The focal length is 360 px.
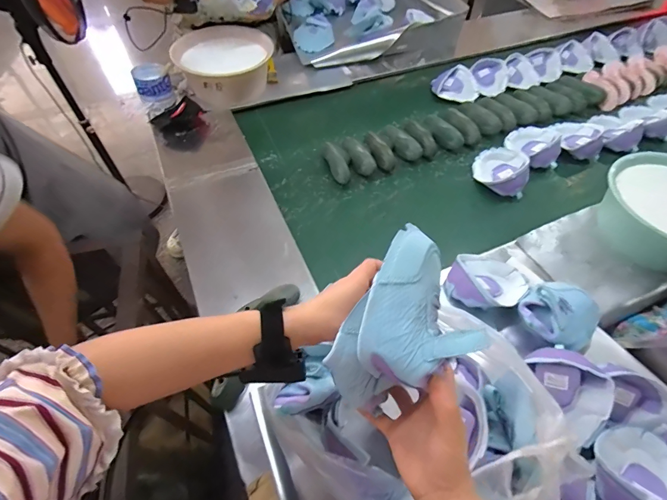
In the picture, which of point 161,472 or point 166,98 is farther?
point 166,98

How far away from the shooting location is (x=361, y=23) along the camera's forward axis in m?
1.31

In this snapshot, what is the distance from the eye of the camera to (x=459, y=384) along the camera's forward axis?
1.669 feet

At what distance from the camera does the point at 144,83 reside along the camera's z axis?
3.551 ft

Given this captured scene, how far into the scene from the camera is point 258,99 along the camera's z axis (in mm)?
1180

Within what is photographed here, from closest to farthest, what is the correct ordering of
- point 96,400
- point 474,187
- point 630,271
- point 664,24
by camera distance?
point 96,400 → point 630,271 → point 474,187 → point 664,24

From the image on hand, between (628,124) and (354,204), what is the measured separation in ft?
3.01

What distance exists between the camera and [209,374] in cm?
34.7

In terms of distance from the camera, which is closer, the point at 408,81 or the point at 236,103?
the point at 236,103

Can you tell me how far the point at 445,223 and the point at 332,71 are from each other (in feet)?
2.43

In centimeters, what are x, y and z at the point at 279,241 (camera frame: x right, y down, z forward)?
(-12.5, -1.9, 83.8)

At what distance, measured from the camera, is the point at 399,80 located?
129.4cm

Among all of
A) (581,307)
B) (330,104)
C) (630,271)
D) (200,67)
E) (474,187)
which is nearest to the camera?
(581,307)

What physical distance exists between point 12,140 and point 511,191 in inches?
44.74

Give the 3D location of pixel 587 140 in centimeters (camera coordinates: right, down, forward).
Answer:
(75.2, -32.3, 106.7)

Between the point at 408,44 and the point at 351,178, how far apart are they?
2.220 ft

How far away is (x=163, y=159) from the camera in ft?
3.35

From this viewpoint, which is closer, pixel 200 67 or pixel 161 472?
pixel 161 472

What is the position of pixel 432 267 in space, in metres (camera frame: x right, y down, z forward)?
(0.093, 0.016, 0.339)

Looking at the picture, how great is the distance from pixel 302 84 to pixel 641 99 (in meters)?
1.20

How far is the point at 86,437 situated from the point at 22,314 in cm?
82.0

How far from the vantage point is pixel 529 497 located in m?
0.39

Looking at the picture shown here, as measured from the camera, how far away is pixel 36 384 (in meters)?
0.28
